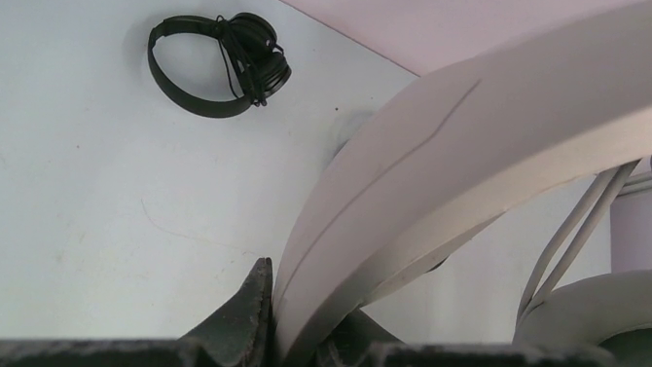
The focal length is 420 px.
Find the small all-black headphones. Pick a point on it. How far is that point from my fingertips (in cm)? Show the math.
Where the fingertips would meet: pixel (292, 267), depth ≈ 14.9 cm
Small all-black headphones: pixel (245, 34), depth ≈ 53.6 cm
Forward = object depth − fingertip depth = 53.6 − 14.9 = 38.7 cm
Right of the fingertips ≈ -6.6 cm
Down from the fingertips ≈ -25.4 cm
Distance = √(forward² + right² + down²) = √(38.7² + (-6.6)² + (-25.4)²) = 46.8 cm
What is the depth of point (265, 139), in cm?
58.1
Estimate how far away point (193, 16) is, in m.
0.556
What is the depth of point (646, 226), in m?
0.842
